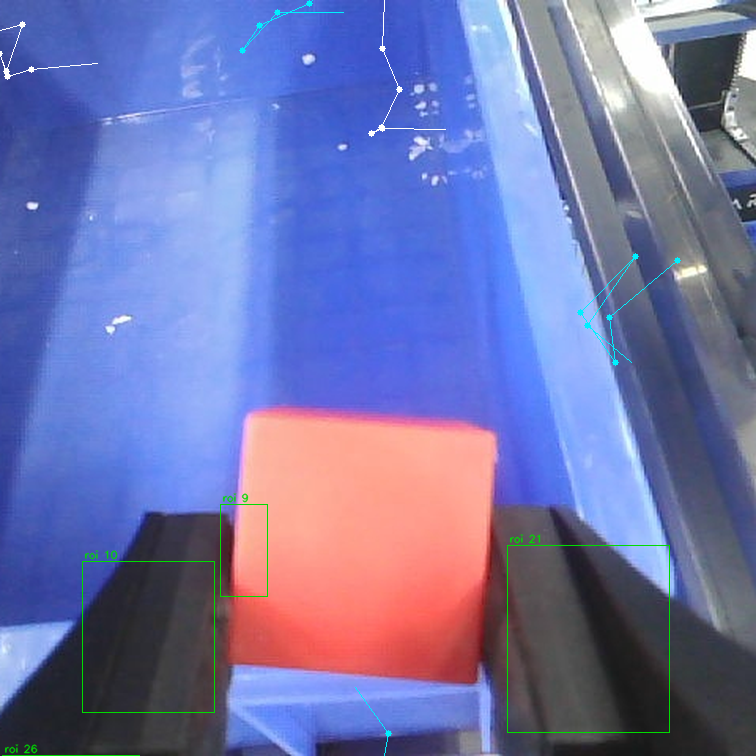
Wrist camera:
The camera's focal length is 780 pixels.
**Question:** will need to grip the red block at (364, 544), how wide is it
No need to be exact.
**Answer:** 3 cm

